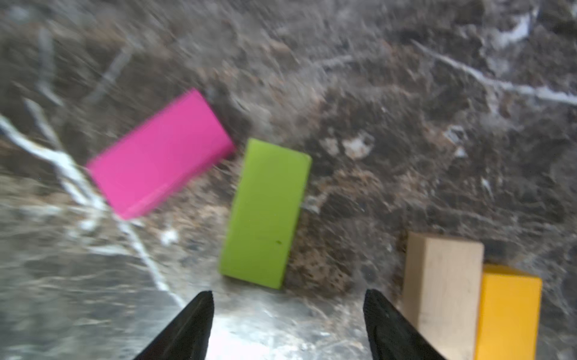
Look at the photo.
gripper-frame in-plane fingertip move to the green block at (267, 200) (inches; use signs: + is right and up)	[-0.4, 1.6]
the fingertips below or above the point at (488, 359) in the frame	above
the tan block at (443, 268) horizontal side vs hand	right
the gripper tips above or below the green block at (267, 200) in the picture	below
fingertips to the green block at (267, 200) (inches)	1.8
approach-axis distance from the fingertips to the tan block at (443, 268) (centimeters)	0.9
